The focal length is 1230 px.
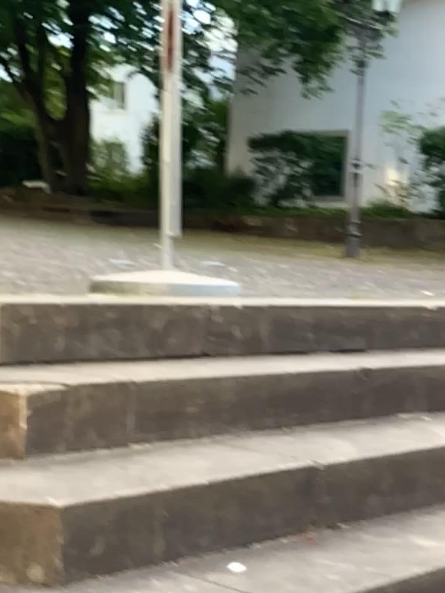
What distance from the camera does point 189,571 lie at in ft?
7.01

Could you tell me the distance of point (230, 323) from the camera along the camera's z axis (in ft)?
10.9

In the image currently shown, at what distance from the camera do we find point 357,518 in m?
2.68

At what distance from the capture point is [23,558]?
2.04 meters

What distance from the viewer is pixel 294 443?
9.42 ft

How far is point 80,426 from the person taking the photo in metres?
2.60

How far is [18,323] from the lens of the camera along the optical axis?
2867mm

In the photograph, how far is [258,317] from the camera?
3.45 metres
